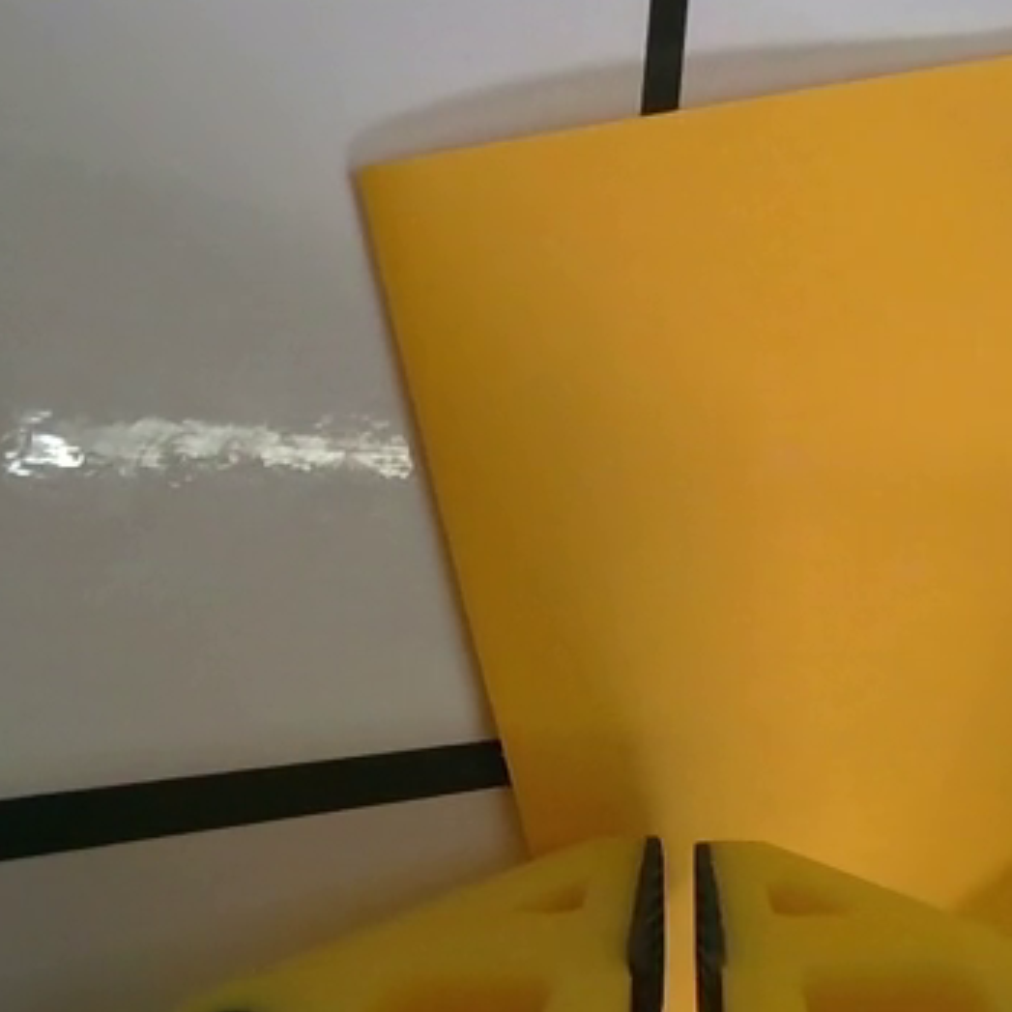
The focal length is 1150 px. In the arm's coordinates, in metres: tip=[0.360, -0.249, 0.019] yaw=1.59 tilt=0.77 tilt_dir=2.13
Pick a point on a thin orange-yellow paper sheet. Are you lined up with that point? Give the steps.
Thin orange-yellow paper sheet: at (795, 381)
Where the gripper would land, going straight down: (627, 861)
Error right in the image ≈ 0.019 m
Error up in the image ≈ 0.042 m
Image right, in the arm's axes = (cos(yaw), sin(yaw)) = (cos(1.59), sin(1.59)) = (-0.019, 1.000)
Image up, in the arm's axes = (-sin(yaw), cos(yaw)) = (-1.000, -0.019)
Move = error right × image right + error up × image up = 0.019 × (-0.019, 1.000) + 0.042 × (-1.000, -0.019) = (-0.042, 0.018) m
Goal = tip + move = (0.360, -0.249) + (-0.042, 0.018) = (0.318, -0.231) m
Distance to move = √((-0.042)² + 0.018²) = 0.046 m
Lined up (within 0.02 m)? 0.046 ≥ 0.02, so no
